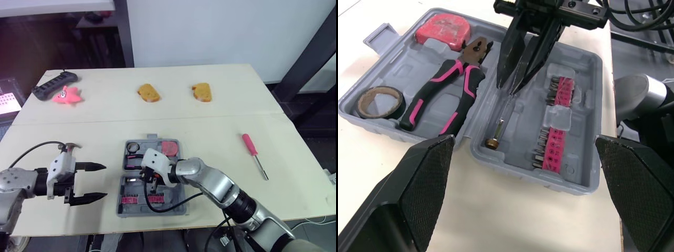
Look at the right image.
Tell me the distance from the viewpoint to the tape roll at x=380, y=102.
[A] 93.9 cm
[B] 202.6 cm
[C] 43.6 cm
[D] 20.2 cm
D
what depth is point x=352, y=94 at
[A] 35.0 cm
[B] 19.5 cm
B
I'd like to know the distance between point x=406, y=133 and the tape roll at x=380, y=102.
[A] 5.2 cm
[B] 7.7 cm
A
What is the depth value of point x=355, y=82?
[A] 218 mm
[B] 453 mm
A
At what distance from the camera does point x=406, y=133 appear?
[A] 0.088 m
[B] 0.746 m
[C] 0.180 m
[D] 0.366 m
C
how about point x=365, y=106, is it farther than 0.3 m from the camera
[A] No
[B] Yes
A
